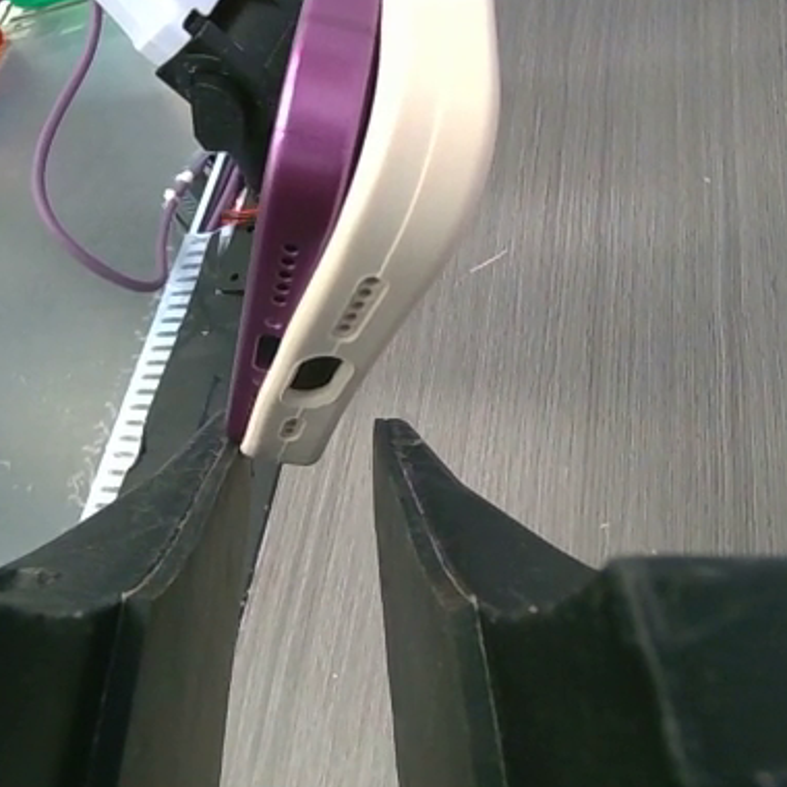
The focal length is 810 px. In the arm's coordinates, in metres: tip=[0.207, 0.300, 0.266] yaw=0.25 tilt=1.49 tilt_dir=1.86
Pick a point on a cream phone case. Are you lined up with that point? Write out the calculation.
Cream phone case: at (425, 162)
Where the gripper would land if lowered vertically: (532, 698)
Gap right in the image ≈ 0.040 m (as if seen from straight overhead; perspective puts the point's pixel left of the landing spot)
Gap up in the image ≈ -0.016 m (as if seen from straight overhead; perspective puts the point's pixel above the landing spot)
Image right, in the arm's axes = (cos(yaw), sin(yaw)) = (cos(0.25), sin(0.25)) = (0.969, 0.247)
Image up, in the arm's axes = (-sin(yaw), cos(yaw)) = (-0.247, 0.969)
Move = gap right · image right + gap up · image up = 0.040 · (0.969, 0.247) + (-0.016) · (-0.247, 0.969) = (0.043, -0.006) m
Target = tip + move = (0.207, 0.300) + (0.043, -0.006) = (0.250, 0.294) m
Distance to move = √(0.043² + (-0.006)²) = 0.043 m
Lined up (within 0.02 m)? 0.043 ≥ 0.02, so no
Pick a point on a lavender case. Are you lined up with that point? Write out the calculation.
Lavender case: at (328, 83)
Where the gripper would land if lowered vertically: (532, 698)
Gap right in the image ≈ 0.033 m (as if seen from straight overhead; perspective puts the point's pixel left of the landing spot)
Gap up in the image ≈ -0.011 m (as if seen from straight overhead; perspective puts the point's pixel above the landing spot)
Image right, in the arm's axes = (cos(yaw), sin(yaw)) = (cos(0.25), sin(0.25)) = (0.969, 0.247)
Image up, in the arm's axes = (-sin(yaw), cos(yaw)) = (-0.247, 0.969)
Move = gap right · image right + gap up · image up = 0.033 · (0.969, 0.247) + (-0.011) · (-0.247, 0.969) = (0.035, -0.003) m
Target = tip + move = (0.207, 0.300) + (0.035, -0.003) = (0.242, 0.297) m
Distance to move = √(0.035² + (-0.003)²) = 0.035 m
Lined up (within 0.02 m)? 0.035 ≥ 0.02, so no
